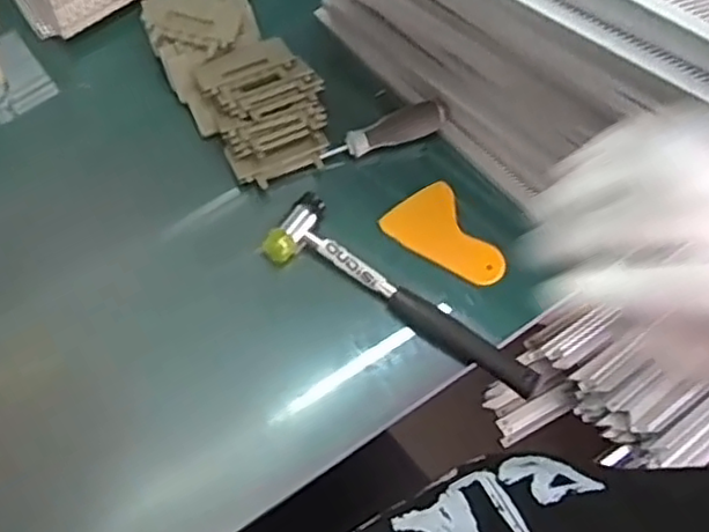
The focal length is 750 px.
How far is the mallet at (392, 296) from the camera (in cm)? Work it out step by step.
Endpoints: (287, 211), (525, 398)
Real size ≈ 24.5 cm
Size in the image = √((525 - 287)² + (398 - 211)²) = 303 px
Distance from the camera = focal length · real size / size in the image = 750 · 24.5 / 303 = 60.6 cm
